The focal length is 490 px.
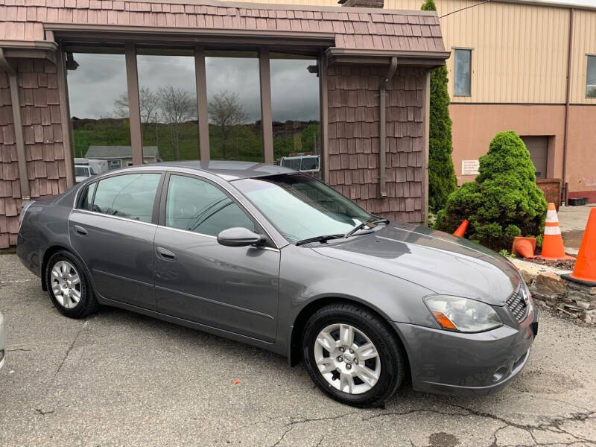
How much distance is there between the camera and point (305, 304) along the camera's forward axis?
305 centimetres

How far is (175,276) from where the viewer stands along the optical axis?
3611 mm

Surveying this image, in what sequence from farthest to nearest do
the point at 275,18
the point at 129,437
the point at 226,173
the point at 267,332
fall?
the point at 275,18, the point at 226,173, the point at 267,332, the point at 129,437

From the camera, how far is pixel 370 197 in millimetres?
7805

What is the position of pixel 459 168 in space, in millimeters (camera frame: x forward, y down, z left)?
(14156, -1590, -4682)

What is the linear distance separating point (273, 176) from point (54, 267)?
7.09 feet

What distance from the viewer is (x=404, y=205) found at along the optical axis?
7961 millimetres

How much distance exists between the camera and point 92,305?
4277 mm

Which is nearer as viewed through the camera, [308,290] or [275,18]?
[308,290]

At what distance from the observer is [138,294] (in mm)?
3865

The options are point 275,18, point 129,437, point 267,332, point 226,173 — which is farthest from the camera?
point 275,18

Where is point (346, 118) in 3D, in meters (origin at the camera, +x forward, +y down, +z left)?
(7.57, -1.63, -0.76)

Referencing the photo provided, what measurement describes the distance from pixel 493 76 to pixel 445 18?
7.37ft

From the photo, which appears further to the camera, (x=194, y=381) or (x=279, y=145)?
(x=279, y=145)

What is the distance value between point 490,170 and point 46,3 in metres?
6.20

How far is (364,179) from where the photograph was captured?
775 cm

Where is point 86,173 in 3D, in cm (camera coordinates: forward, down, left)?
(708, -73, 307)

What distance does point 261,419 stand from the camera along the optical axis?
9.41 ft

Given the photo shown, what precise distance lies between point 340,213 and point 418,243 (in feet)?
2.42

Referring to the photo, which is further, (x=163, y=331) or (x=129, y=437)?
(x=163, y=331)

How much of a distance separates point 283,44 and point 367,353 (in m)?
5.39

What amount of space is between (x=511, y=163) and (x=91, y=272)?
512cm

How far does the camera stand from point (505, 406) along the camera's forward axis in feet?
9.86
